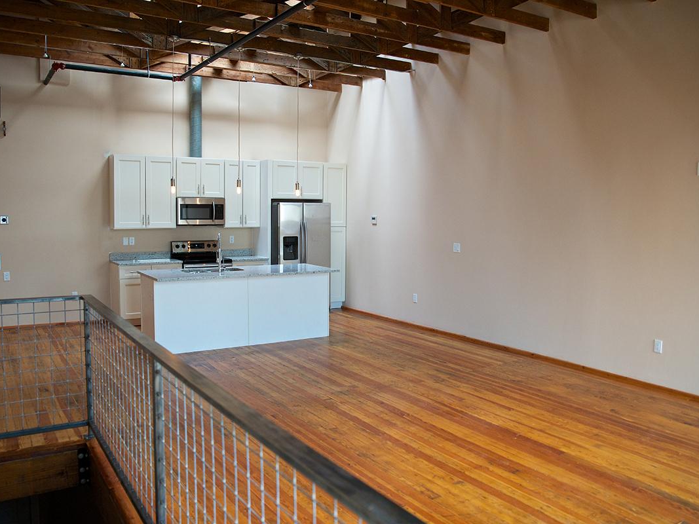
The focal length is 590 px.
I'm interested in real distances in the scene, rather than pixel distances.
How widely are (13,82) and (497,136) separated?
602 centimetres

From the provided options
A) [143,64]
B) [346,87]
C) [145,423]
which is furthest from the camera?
[346,87]

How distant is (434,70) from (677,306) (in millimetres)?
4071

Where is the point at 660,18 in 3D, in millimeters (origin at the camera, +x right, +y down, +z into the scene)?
(2654, -2086, 5084)

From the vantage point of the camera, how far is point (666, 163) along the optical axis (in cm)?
509

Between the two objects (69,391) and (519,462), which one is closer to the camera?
(519,462)

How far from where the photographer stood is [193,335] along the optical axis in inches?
249

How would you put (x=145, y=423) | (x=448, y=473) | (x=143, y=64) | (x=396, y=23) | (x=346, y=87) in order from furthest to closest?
1. (x=346, y=87)
2. (x=143, y=64)
3. (x=396, y=23)
4. (x=448, y=473)
5. (x=145, y=423)

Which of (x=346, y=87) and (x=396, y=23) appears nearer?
(x=396, y=23)

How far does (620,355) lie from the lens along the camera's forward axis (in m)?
5.49

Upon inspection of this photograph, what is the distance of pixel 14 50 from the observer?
6998 mm

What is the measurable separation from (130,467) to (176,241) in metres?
5.69

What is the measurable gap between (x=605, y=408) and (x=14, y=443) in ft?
14.0

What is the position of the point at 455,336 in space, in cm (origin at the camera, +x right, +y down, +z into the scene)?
(130, 92, 728)

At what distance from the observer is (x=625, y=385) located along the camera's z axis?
17.6 ft

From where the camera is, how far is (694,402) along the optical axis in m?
4.89

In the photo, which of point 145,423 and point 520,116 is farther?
point 520,116

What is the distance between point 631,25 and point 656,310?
99.8 inches

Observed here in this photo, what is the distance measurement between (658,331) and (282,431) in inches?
187

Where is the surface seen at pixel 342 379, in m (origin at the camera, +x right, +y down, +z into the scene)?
(-0.06, 1.06, 5.33)

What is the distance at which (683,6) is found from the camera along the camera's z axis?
492 cm

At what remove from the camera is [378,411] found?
14.7ft

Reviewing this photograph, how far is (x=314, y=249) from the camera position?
8.84 m
